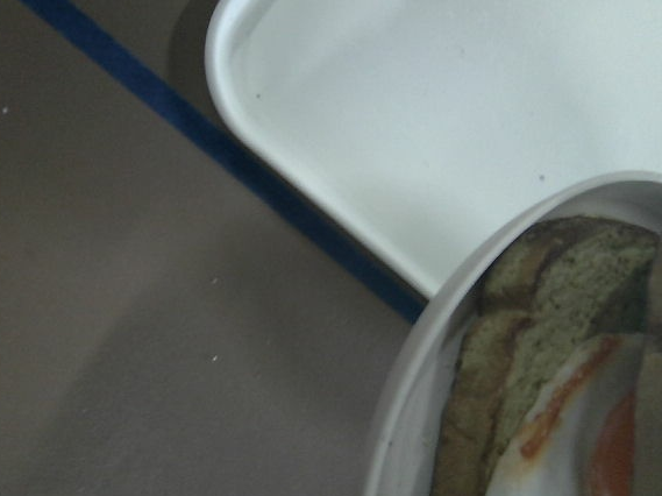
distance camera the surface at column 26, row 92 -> 0.168 metres
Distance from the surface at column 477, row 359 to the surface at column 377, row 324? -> 0.083 metres
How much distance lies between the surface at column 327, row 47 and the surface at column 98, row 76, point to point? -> 0.082 metres
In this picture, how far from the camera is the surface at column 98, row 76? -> 0.175 metres
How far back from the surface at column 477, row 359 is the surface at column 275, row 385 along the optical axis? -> 0.065 metres
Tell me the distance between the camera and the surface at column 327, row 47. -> 0.203 metres
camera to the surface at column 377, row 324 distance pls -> 0.239 metres
